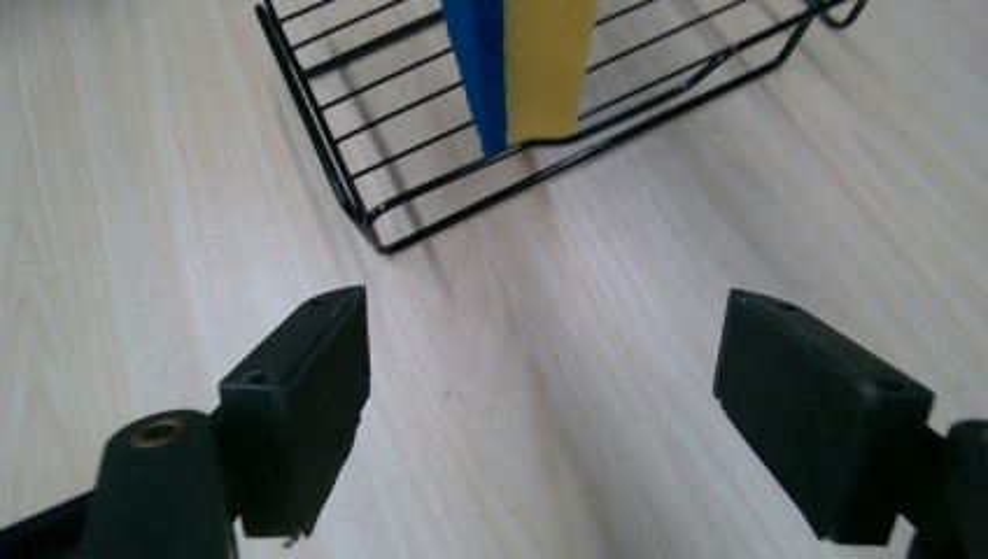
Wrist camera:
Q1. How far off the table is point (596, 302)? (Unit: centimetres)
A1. Approximately 0.0 cm.

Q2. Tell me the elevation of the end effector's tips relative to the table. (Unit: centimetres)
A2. Approximately 8.5 cm.

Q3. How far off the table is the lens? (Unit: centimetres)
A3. Approximately 19.3 cm.

